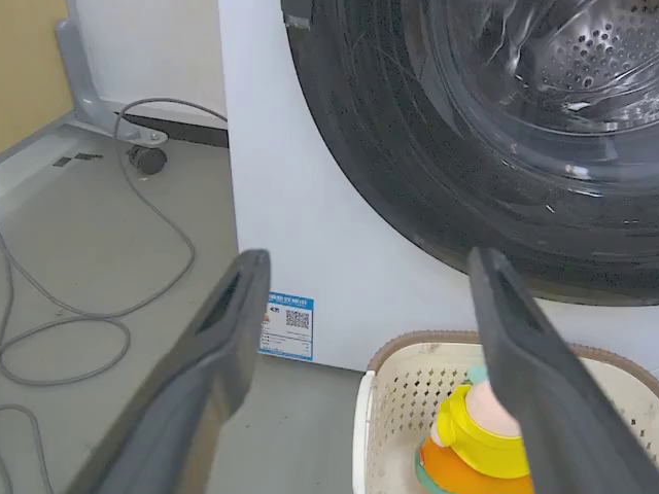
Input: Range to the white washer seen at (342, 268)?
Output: About 52.0 centimeters.
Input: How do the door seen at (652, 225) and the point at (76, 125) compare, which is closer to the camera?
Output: The door seen at (652, 225).
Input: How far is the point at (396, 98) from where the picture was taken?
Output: About 37.6 centimeters.
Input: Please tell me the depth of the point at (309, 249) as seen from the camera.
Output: About 51.6 centimeters.
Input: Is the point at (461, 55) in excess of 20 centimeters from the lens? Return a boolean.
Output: True
